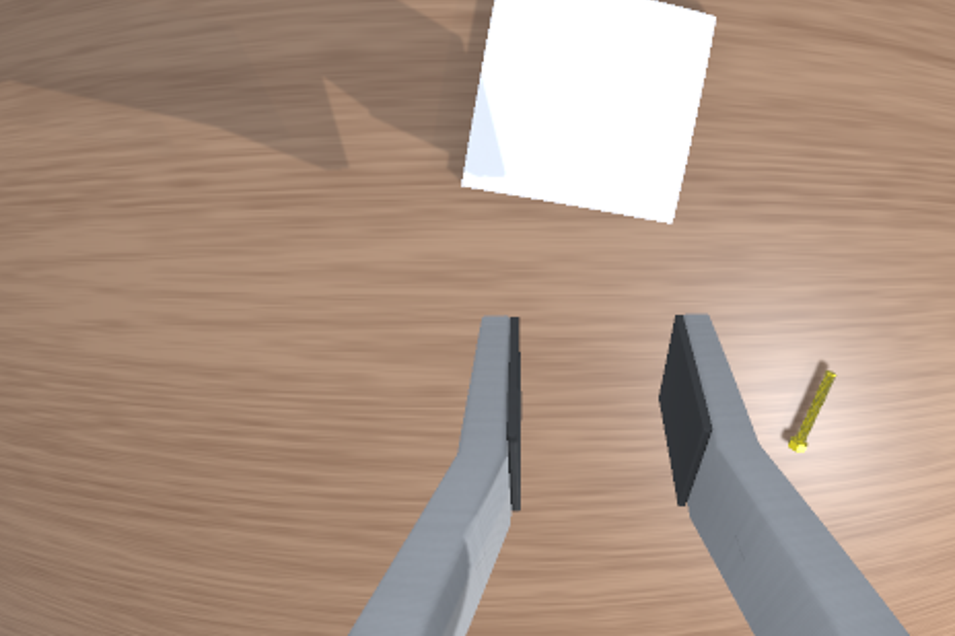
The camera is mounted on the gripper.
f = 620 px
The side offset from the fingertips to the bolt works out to 8.0 cm right.
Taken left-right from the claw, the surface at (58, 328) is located 17.7 cm left.
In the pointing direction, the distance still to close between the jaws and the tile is 6.5 cm.
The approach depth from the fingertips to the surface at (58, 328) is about 3.9 cm.
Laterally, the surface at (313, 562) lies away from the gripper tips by 9.4 cm left.
